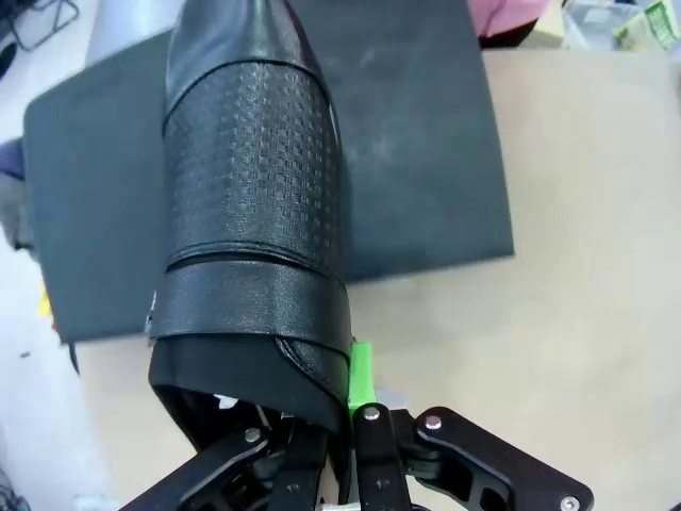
Which one is farther, camera-wise: the black shoe located at (249, 191) or the stand located at (426, 128)?
=> stand
what's the real distance the stand located at (426, 128) to the black shoe located at (249, 191)
(Unit: cm) Number only.
=> 20.6
Tell me if the spot at (515, 268) is beyond 20 centimetres from the camera.
=> yep
Which of the two, the spot at (162, 417) or the spot at (341, 303), is further from the camera?
=> spot at (162, 417)
From the spot at (162, 417), how far is the spot at (515, 268) in cm? Number only.
=> 39.0
